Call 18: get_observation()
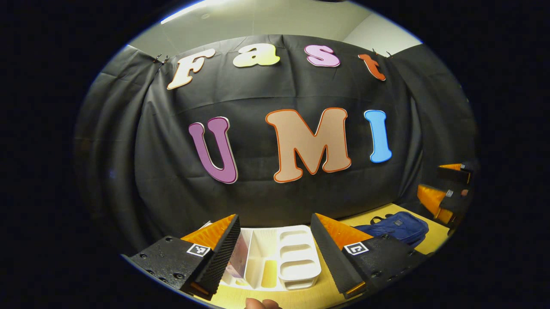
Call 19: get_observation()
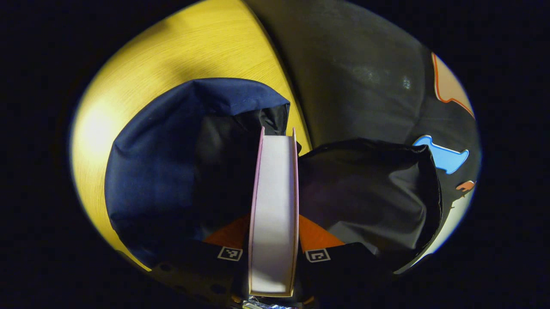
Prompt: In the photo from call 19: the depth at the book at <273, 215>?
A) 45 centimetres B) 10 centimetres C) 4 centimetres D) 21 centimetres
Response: B

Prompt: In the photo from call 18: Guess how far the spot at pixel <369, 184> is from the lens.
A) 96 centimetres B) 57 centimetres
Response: B

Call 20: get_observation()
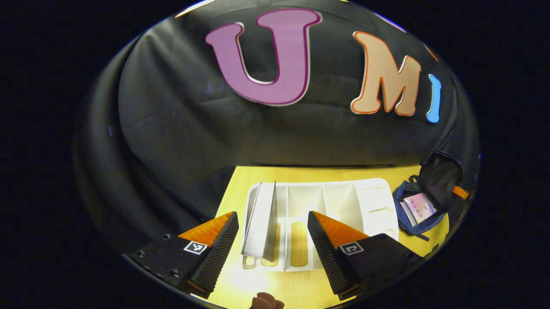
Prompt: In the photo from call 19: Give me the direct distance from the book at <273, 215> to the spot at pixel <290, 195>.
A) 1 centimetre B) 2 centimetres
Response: B

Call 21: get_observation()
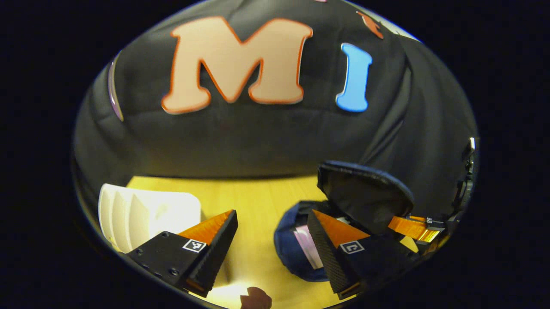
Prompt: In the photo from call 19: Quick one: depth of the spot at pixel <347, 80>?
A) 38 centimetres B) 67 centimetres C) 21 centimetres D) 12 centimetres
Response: C

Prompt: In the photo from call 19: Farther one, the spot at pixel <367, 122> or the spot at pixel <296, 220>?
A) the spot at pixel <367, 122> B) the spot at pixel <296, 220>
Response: A

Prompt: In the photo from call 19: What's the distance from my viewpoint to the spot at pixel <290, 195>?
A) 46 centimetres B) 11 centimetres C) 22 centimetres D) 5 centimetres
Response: B

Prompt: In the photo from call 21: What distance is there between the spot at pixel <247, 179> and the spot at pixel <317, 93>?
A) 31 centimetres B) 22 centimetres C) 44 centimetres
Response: C

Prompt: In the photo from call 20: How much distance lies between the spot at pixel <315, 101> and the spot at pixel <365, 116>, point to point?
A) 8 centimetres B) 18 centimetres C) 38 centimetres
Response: B

